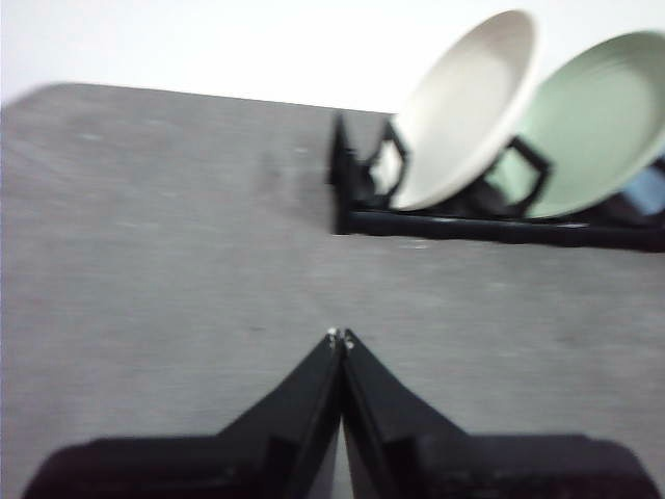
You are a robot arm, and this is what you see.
What's the straight-line gap from fingertip to the cream-white plate at pixel 468,109 in meters? Digits only. 0.373
Is the rack at pixel 488,222 to the gripper's left or to its right? right
How far is the green plate at pixel 597,125 in front of your fingers, counting only the direction they point in meters? Digits only. 0.357
What is the projected distance from the fingertips to the rack at pixel 488,222 along the approach direction in meters? Digits only. 0.316
